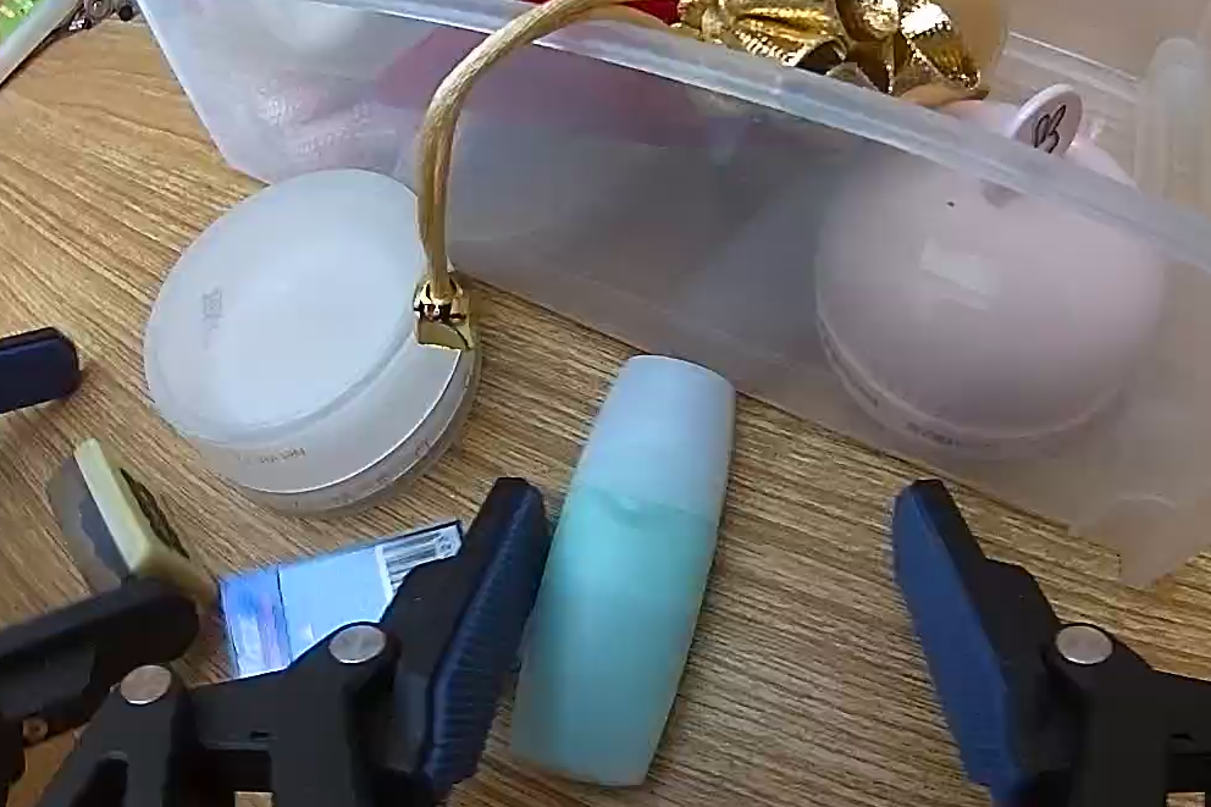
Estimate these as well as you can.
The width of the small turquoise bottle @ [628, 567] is 0.024 m.
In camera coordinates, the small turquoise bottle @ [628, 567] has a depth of 0.108 m.
